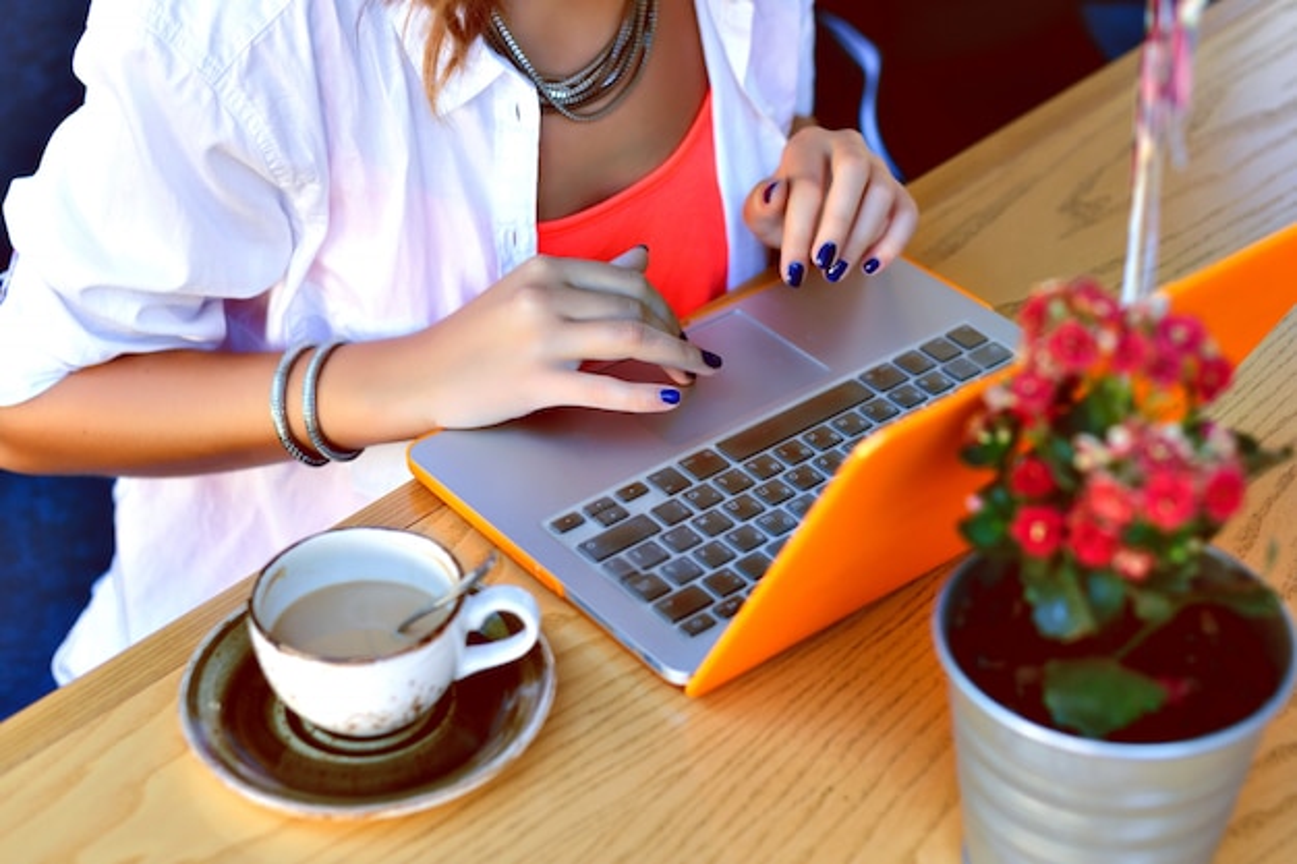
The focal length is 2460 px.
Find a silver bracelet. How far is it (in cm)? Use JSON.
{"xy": [315, 409], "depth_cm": 126.8}
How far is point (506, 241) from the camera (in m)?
1.387
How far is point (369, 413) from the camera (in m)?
1.252
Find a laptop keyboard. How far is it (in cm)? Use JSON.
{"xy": [753, 487], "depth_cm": 119.0}
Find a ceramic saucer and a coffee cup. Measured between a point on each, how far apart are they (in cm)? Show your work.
Ceramic saucer: pixel (342, 761), depth ≈ 104.0 cm
Coffee cup: pixel (361, 620), depth ≈ 104.9 cm
Difference in the image plane ≈ 5.9 cm
Depth difference = 104.9 - 104.0 = 0.9 cm
Total distance = sqrt(difference in the image plane^2 + depth difference^2) = sqrt(5.9^2 + 0.9^2) = 6.0 cm
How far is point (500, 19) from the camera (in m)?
1.364
